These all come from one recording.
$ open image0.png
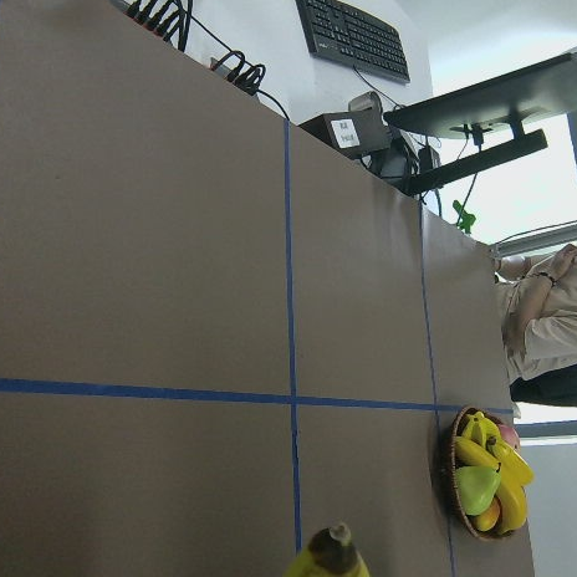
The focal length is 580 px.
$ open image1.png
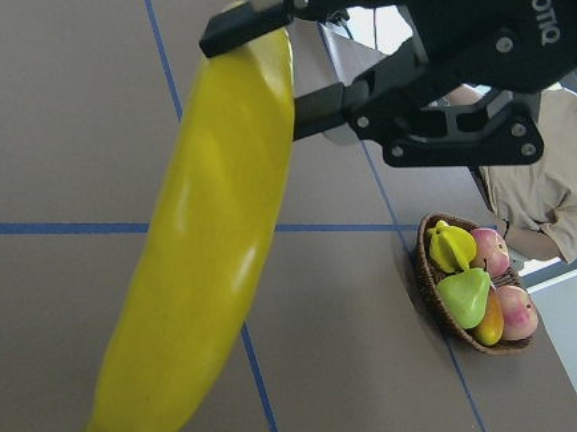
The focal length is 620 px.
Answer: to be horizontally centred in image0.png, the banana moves left.
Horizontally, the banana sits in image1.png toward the left.
